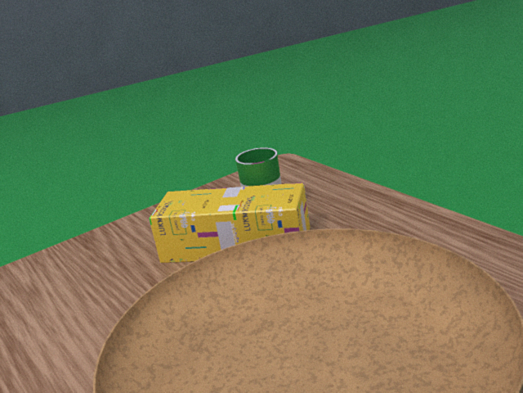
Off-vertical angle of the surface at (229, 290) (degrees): 62
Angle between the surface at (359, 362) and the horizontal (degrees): 0
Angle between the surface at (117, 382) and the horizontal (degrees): 43
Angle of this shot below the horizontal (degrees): 24
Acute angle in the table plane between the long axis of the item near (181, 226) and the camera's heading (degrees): 76
